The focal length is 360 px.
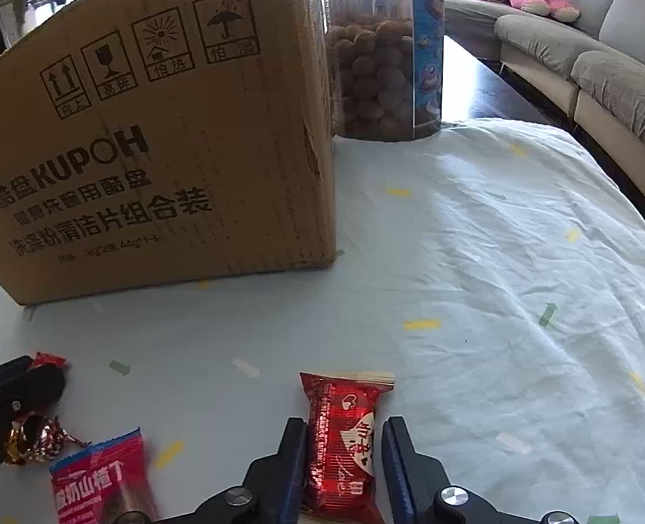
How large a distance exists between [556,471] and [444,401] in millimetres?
53

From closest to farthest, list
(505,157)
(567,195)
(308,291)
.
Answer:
(308,291), (567,195), (505,157)

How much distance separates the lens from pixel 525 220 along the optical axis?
18.8cm

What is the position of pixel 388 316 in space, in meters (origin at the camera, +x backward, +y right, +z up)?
(-0.153, 0.028, -0.023)

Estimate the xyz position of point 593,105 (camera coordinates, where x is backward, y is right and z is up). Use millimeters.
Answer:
(-759, 756, 505)

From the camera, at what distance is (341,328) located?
5.97 inches

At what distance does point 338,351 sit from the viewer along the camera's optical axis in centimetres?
14.4

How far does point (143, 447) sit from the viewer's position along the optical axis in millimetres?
122

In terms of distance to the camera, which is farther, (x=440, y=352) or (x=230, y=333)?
(x=230, y=333)

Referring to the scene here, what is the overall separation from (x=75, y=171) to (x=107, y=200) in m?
0.021

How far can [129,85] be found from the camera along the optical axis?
0.101 metres

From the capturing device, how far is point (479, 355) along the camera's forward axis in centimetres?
13.4

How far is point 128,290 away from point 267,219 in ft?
0.332

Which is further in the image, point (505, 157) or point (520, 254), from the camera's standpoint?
point (505, 157)

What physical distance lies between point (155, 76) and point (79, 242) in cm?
10.0

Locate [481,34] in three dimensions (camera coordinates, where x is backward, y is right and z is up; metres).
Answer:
(-1.335, 0.701, 1.113)

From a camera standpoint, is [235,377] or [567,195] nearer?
[235,377]

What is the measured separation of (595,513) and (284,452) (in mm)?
117

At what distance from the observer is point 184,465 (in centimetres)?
11.6

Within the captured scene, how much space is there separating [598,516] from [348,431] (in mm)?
103

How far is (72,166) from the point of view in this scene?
0.122m

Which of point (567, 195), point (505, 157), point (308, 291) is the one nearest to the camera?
point (308, 291)

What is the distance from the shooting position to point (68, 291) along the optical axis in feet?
0.607
